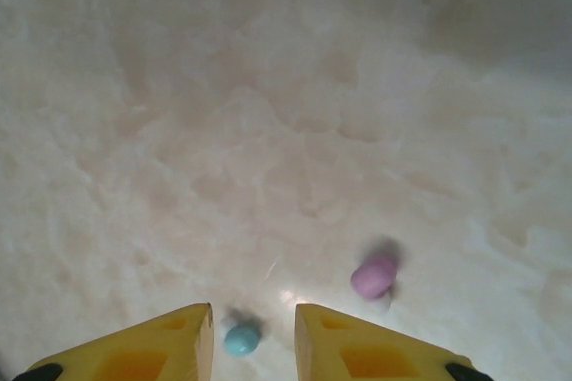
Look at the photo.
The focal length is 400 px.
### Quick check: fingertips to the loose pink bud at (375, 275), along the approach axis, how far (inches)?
2.6 inches

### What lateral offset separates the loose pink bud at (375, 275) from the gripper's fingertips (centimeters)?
5.4 centimeters to the right

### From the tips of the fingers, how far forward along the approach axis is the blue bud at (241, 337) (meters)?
0.092 meters

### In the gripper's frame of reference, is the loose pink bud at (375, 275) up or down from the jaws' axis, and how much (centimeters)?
4.3 centimeters down

